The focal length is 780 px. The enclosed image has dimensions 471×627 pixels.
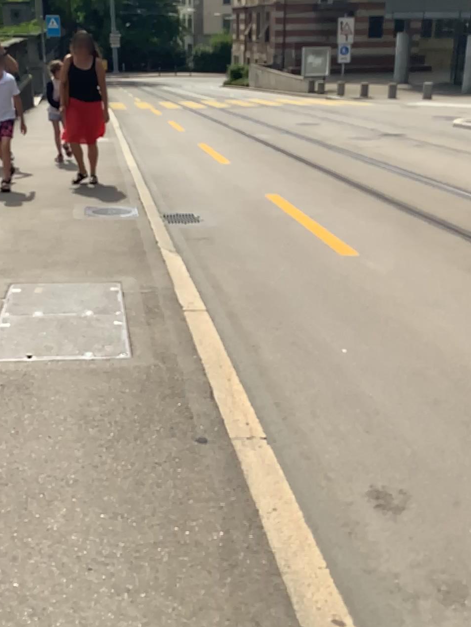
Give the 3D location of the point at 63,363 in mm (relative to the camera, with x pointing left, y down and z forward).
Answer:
(853, 250, 3855)

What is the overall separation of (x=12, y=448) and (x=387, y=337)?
2296mm

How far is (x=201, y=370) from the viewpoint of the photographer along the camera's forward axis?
3843 millimetres

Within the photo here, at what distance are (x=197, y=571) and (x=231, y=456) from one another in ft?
2.43

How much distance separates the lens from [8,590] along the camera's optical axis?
2.22m

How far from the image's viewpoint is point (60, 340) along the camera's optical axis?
4167 mm

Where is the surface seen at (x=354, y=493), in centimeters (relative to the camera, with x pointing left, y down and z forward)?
(-44, 67, 294)

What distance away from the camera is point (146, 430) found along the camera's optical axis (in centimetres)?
321

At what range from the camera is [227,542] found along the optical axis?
98.6 inches

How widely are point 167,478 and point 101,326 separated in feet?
5.63

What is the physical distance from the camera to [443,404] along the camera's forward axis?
3717 mm

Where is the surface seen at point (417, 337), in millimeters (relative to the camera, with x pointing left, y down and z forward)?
(-1027, 136, 4476)

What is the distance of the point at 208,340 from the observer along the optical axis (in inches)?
166

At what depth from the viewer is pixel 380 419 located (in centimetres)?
354

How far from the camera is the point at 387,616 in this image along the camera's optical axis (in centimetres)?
231
